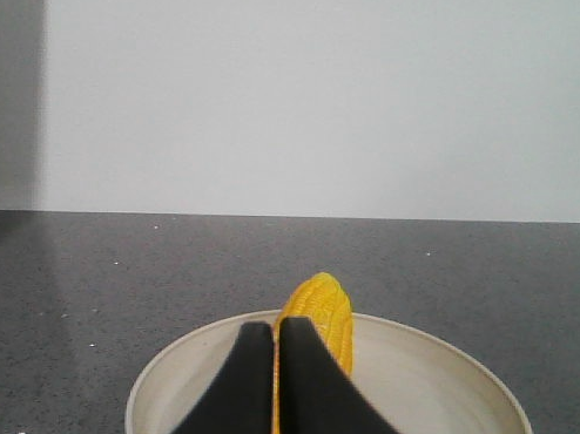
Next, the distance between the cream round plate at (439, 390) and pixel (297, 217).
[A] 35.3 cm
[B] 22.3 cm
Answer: A
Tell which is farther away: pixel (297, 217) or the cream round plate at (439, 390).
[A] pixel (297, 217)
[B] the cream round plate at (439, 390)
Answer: A
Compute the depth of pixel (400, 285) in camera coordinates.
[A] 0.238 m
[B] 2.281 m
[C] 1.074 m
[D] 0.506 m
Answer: D
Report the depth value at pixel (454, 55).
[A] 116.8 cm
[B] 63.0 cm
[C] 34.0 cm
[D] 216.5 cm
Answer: B
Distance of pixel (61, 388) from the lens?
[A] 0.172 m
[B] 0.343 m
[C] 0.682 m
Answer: B
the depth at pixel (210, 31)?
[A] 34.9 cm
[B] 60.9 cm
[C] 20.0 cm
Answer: B
